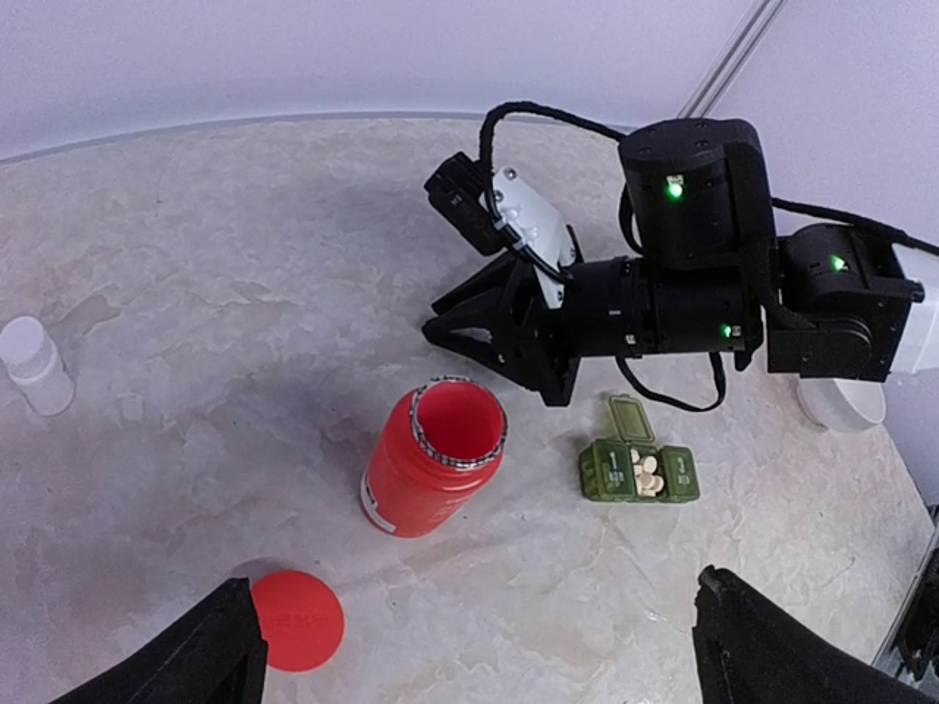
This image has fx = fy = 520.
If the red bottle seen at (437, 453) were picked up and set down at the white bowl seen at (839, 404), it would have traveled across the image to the right.
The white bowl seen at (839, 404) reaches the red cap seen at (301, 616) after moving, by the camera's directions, 434 millimetres to the left, 77 millimetres down and 190 millimetres back.
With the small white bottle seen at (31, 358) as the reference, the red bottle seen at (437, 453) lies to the right in the picture.
